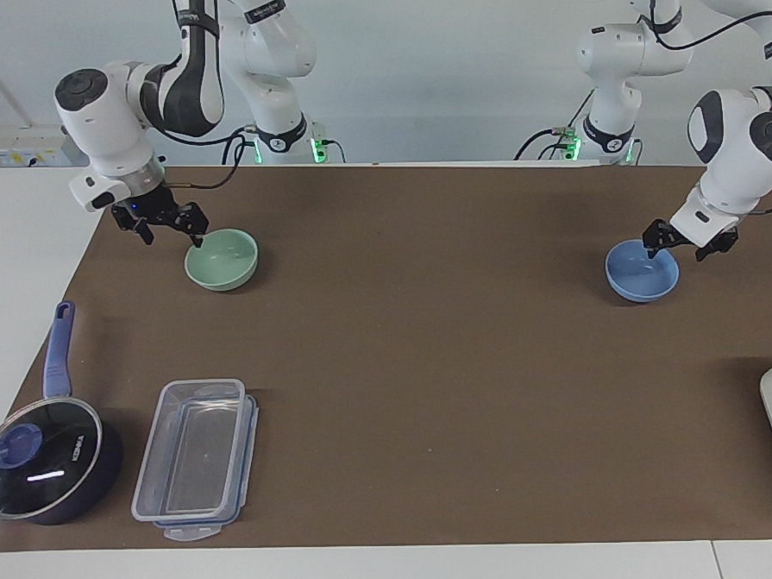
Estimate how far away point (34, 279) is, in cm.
104.4
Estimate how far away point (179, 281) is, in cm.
104.0
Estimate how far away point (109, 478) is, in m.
0.809
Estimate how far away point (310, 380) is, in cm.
93.1
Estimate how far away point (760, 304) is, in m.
1.046
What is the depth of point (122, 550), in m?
0.772
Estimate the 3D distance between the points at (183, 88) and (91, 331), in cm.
50.9
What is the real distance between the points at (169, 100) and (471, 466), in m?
0.720
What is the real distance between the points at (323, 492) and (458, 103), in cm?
140.7
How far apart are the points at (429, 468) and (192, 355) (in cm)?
47.3
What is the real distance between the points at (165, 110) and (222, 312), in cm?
39.4
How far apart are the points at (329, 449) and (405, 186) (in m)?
0.603
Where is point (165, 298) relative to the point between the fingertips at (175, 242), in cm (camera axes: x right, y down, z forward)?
-3.9, 10.8, 3.6
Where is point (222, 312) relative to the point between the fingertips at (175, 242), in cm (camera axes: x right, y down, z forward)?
7.9, 13.4, 2.2
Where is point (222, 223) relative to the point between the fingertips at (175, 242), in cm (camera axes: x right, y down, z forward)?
2.6, -4.8, 14.8
